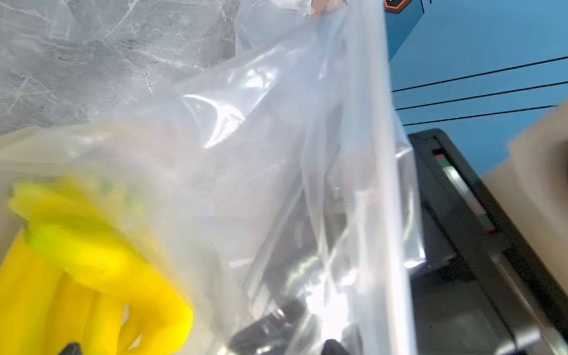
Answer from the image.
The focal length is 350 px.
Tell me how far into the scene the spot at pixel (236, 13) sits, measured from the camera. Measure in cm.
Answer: Around 41.8 cm.
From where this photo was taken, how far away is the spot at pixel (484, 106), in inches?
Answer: Roughly 25.9 in from the viewpoint.
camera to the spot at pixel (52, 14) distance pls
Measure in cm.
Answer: Around 23.3 cm.
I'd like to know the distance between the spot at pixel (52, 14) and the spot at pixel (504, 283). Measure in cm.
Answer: Roughly 30.4 cm in a straight line.
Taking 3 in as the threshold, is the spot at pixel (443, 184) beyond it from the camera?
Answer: yes
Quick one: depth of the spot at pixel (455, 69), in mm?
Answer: Close to 633 mm.
